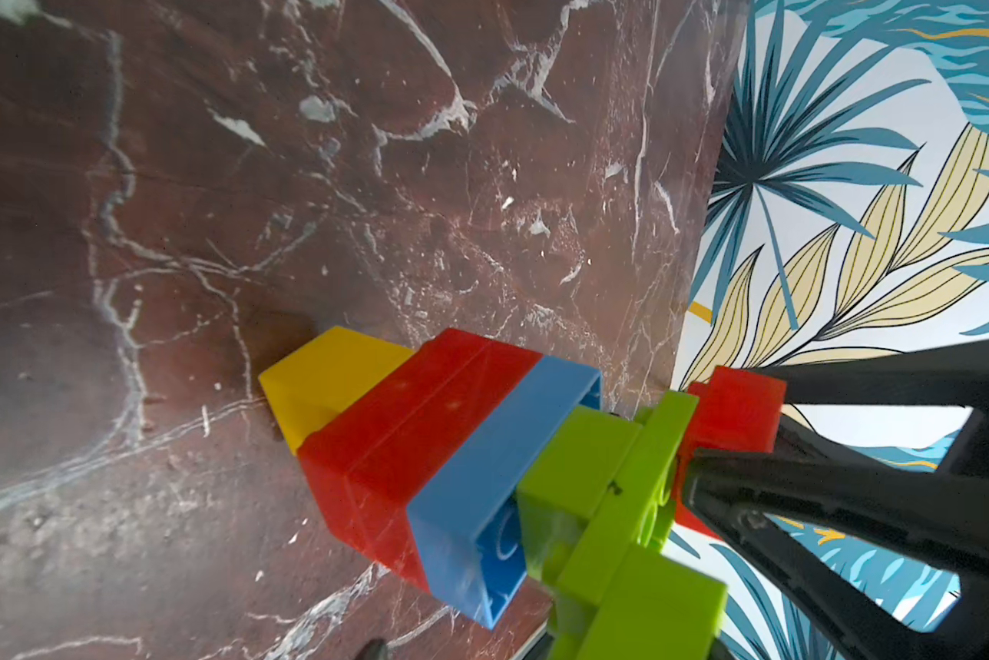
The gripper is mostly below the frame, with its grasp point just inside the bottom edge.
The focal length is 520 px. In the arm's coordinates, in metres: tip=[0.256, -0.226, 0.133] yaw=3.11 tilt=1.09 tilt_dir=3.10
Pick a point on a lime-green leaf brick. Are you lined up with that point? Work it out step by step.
Lime-green leaf brick: at (634, 650)
Spot straight below the gripper: (541, 659)
Gap right in the image ≈ 0.004 m
Gap up in the image ≈ 0.008 m
Image right, in the arm's axes = (cos(yaw), sin(yaw)) = (cos(3.11), sin(3.11)) = (-1.000, 0.032)
Image up, in the arm's axes = (-sin(yaw), cos(yaw)) = (-0.032, -1.000)
Move = gap right · image right + gap up · image up = 0.004 · (-1.000, 0.032) + 0.008 · (-0.032, -1.000) = (-0.004, -0.008) m
New position = tip + move = (0.256, -0.226) + (-0.004, -0.008) = (0.252, -0.234) m
Distance to move = √((-0.004)² + (-0.008)²) = 0.009 m
Lined up (within 0.02 m)? 0.009 < 0.02, so yes
